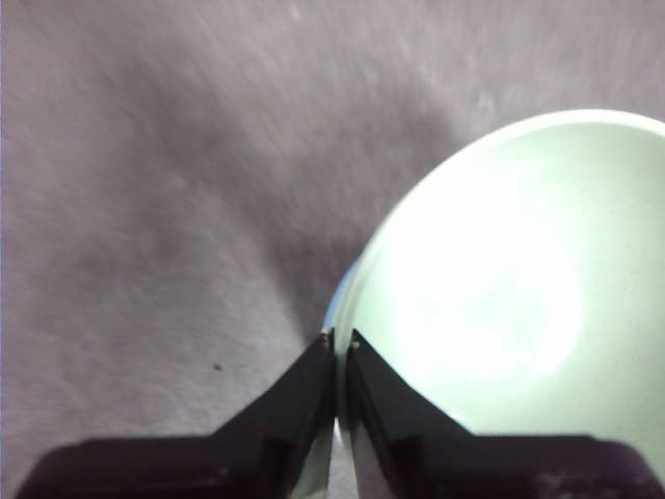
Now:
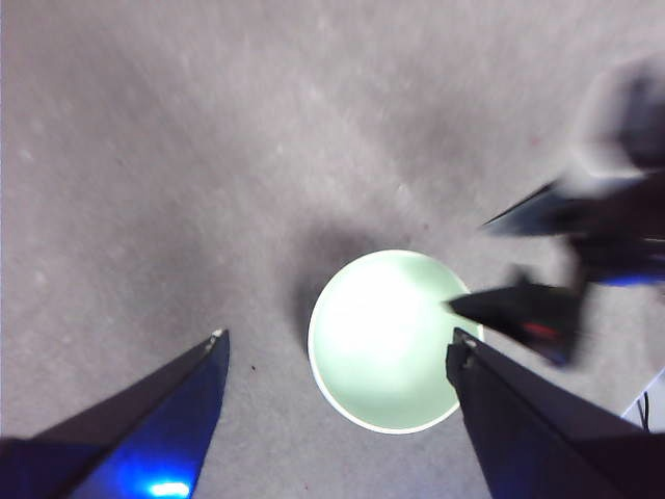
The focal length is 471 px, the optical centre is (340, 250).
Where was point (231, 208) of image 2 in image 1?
[206, 98]
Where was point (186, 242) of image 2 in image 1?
[125, 146]
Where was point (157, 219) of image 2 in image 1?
[78, 101]
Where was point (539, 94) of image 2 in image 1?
out of view
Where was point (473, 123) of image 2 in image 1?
[598, 17]
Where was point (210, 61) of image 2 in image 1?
out of view
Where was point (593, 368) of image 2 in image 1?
out of view
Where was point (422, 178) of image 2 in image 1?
[515, 91]
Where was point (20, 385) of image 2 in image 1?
out of view
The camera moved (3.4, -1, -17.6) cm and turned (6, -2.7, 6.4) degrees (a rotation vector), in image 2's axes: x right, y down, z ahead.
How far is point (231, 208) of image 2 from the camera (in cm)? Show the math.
In image 1: (206, 98)
Lens distortion: small
With the camera's turn undone = (206, 98) rotated by (-6, 2.7, -6.4) degrees = (220, 166)
Disparity in y = 166 − 208 = -42 px
Pixels from centre = 166 − 250 = -84 px
Depth = (focal length × move down − pixels from centre × move ahead) ÷ disparity = (471 × (-1) − (-84) × (-17.6)) ÷ (-42) = (-471 − 1478.4) ÷ (-42) = -1949.4 ÷ (-42) = 46.4 cm
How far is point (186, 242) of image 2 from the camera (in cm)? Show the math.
In image 1: (125, 146)
Lens distortion: small
With the camera's turn undone = (125, 146) rotated by (-6, 2.7, -6.4) degrees = (147, 221)
Disparity in x = 147 − 186 = -39 px
Pixels from centre = 147 − 340 = -193 px
Depth = (focal length × move right − pixels from centre × move ahead) ÷ disparity = (471 × 3.4 − (-193) × (-17.6)) ÷ (-39) = (1601.4 − 3396.8) ÷ (-39) = -1795.4 ÷ (-39) = 46.0 cm
